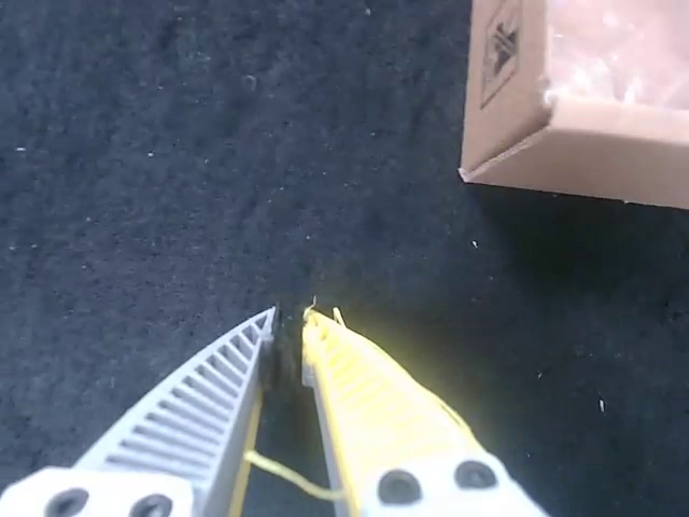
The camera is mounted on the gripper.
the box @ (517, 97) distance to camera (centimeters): 10.9
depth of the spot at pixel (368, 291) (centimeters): 13.9
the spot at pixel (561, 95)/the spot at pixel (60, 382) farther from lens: spot at pixel (60, 382)
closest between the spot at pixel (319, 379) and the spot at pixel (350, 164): spot at pixel (319, 379)
